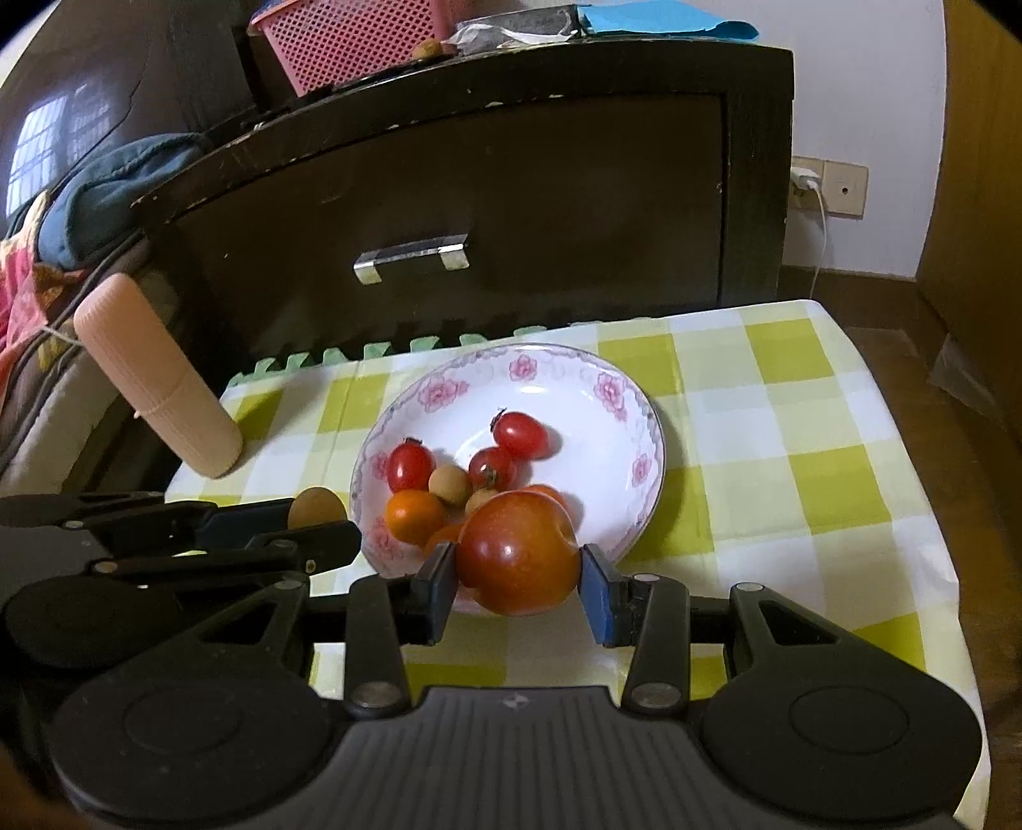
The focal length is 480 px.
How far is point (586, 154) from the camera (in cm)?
26.5
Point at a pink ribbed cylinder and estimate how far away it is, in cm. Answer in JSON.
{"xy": [157, 377], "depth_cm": 27.2}
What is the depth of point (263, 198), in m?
0.307
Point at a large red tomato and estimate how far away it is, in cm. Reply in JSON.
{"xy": [519, 553], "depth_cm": 12.9}
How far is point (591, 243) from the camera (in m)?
0.318
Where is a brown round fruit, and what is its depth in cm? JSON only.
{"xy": [317, 508], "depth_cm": 18.7}
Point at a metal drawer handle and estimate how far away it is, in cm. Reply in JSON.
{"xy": [412, 256], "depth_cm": 32.5}
